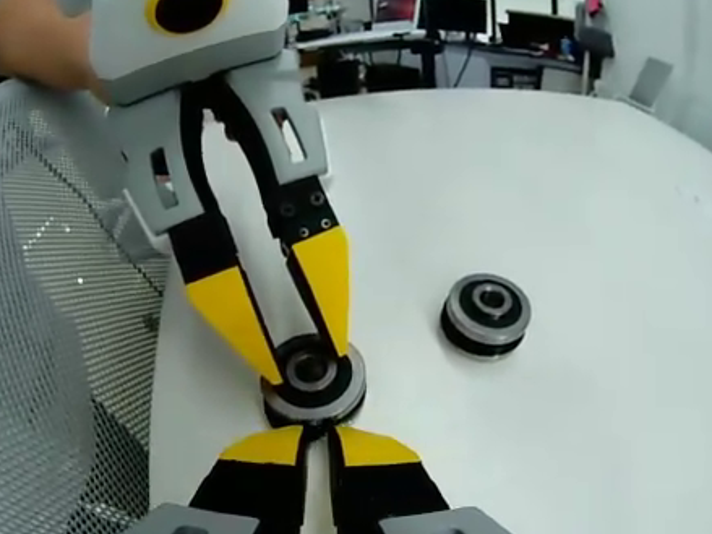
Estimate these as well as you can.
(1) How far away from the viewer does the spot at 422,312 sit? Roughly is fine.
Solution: 17 cm
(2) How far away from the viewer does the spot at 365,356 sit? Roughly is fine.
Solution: 15 cm
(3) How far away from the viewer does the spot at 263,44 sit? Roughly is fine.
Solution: 10 cm
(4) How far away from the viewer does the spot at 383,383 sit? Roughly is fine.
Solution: 14 cm
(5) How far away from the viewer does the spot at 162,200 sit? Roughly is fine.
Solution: 11 cm
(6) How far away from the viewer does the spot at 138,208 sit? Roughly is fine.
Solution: 11 cm
